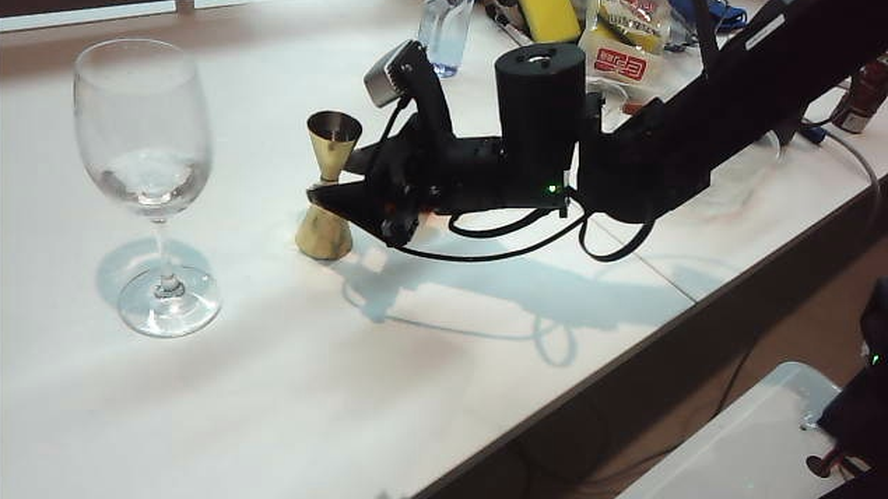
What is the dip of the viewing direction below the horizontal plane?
42°
